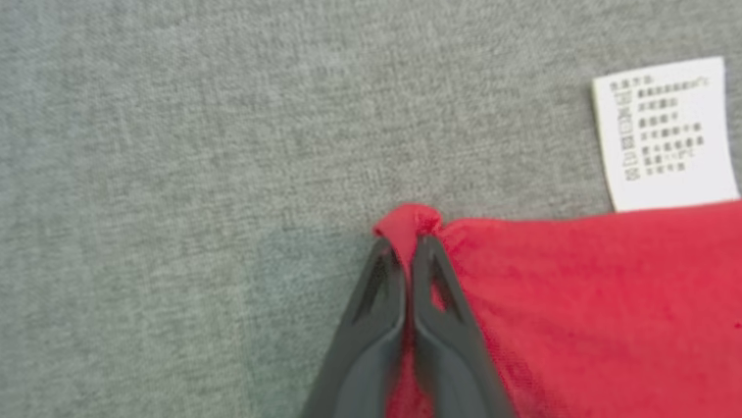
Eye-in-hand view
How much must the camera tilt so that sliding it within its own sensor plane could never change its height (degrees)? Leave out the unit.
10
